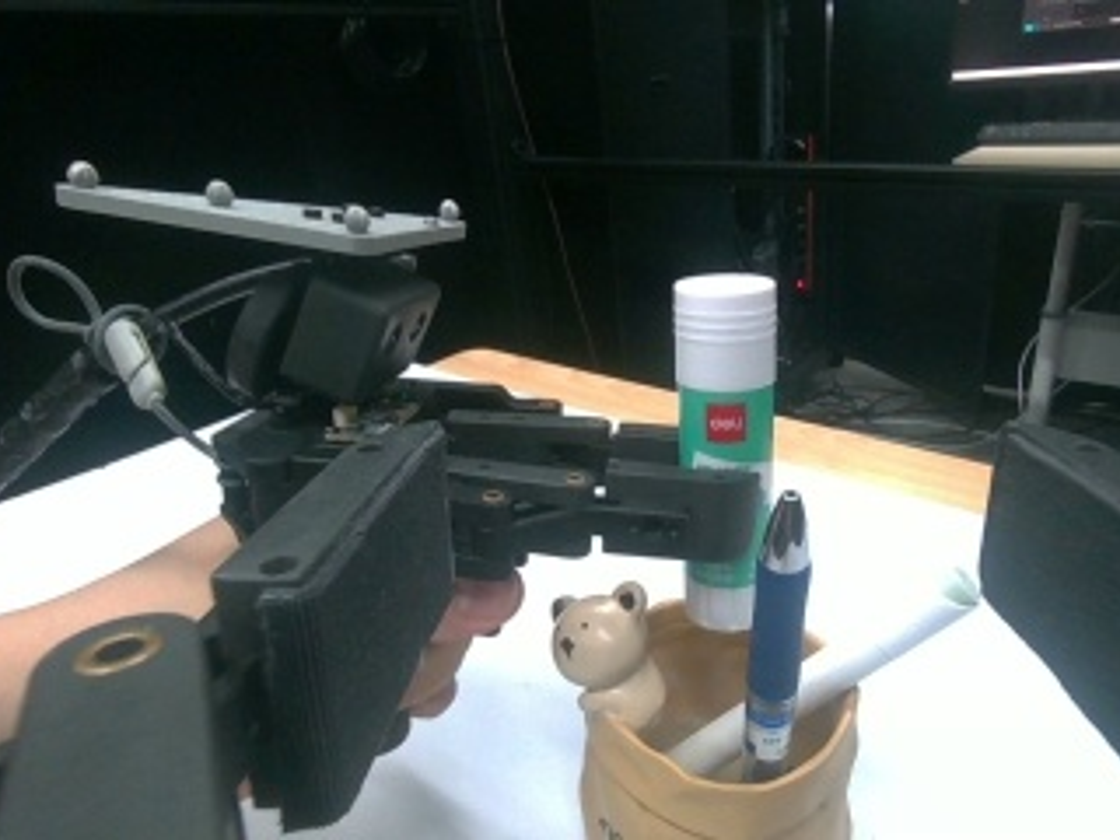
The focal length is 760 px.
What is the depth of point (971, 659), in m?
0.322
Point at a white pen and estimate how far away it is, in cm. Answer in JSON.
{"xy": [848, 673], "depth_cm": 19.7}
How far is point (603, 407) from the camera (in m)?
0.618
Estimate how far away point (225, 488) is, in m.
0.182
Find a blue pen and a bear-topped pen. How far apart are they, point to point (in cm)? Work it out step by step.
Blue pen: pixel (778, 631), depth ≈ 16.0 cm
Bear-topped pen: pixel (607, 649), depth ≈ 20.3 cm
Gap in the image plane ≈ 4.1 cm
Depth gap = 20.3 - 16.0 = 4.3 cm
Distance = √(gap in the image plane² + depth gap²) = √(4.1² + 4.3²) = 5.9 cm
